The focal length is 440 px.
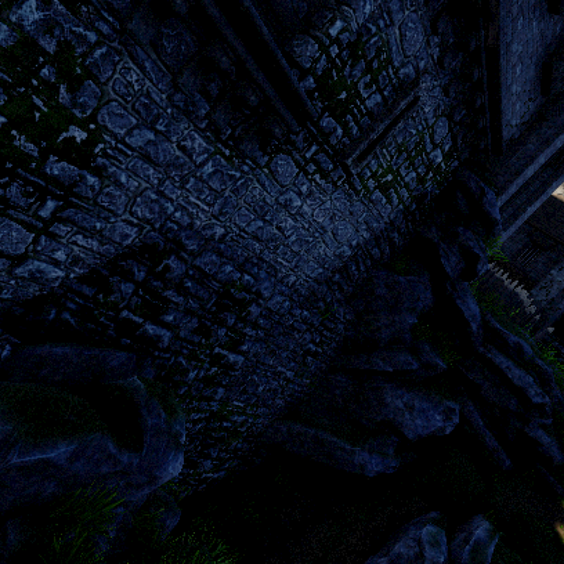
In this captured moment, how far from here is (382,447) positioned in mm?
15784

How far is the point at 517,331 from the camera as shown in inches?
714

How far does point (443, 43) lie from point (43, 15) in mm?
7817

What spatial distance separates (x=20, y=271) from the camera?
6467 mm

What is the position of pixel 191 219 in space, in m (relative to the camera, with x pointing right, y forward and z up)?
(-1.68, 7.95, 1.19)

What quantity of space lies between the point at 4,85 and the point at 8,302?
3.46 metres

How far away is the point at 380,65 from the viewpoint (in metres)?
8.29

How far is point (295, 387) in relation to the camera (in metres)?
14.7

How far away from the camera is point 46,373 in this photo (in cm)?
726

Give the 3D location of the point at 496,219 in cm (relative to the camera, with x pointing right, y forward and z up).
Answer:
(657, 1398, 203)

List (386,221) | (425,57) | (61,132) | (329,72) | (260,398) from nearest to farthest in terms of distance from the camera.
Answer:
(61,132)
(329,72)
(425,57)
(386,221)
(260,398)

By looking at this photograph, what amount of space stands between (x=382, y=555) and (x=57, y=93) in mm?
14688

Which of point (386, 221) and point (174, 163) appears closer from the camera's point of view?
point (174, 163)

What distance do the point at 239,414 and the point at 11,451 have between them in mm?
8076

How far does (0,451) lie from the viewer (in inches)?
222

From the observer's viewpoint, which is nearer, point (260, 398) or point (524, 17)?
point (524, 17)

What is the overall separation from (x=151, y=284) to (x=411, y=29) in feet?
22.6

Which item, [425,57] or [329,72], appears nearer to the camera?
[329,72]

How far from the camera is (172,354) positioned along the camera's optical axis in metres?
9.47

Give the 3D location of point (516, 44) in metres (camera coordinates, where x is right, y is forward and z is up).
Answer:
(5.36, 10.01, 5.50)

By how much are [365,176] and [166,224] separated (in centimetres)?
521

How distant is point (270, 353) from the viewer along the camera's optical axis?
42.0ft

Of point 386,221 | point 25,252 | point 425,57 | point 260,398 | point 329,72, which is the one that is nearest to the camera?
point 25,252
